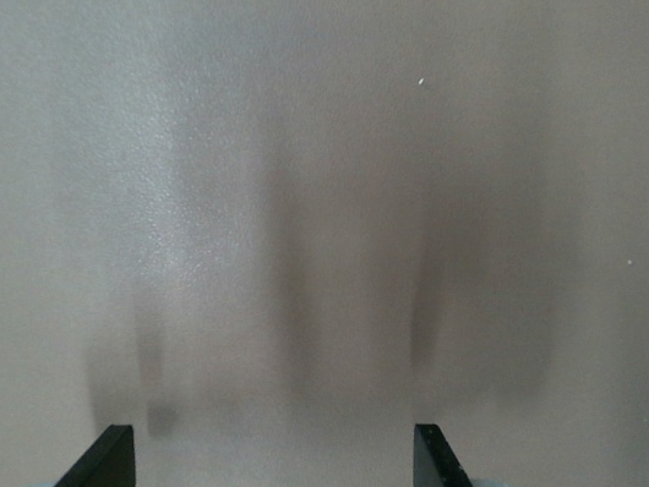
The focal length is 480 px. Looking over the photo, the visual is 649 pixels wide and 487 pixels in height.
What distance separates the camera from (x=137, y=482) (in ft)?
0.536

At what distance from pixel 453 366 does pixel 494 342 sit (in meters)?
0.016

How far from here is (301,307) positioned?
6.27 inches

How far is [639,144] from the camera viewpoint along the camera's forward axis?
0.161 m

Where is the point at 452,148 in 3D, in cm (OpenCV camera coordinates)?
(4.1, -3.1, 15.6)

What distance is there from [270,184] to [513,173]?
8.0 cm

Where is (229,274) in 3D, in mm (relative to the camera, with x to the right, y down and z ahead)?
(-31, 10, 156)

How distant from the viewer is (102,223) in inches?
5.91

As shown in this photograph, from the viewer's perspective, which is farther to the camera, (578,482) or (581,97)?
(578,482)

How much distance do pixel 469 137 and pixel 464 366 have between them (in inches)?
3.08

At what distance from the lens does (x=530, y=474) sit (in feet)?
0.575

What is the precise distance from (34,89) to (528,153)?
6.21 inches

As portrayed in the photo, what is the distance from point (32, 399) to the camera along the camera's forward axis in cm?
15.6

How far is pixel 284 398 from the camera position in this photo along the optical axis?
16.3cm

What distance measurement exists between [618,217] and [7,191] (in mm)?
201

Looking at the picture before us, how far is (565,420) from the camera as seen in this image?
173 mm

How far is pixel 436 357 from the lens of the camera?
16.6cm

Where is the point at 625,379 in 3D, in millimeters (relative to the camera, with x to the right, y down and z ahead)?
(108, 49, 173)

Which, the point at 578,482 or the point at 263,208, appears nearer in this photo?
the point at 263,208

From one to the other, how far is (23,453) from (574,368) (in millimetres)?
196

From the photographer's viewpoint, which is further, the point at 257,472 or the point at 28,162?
the point at 257,472
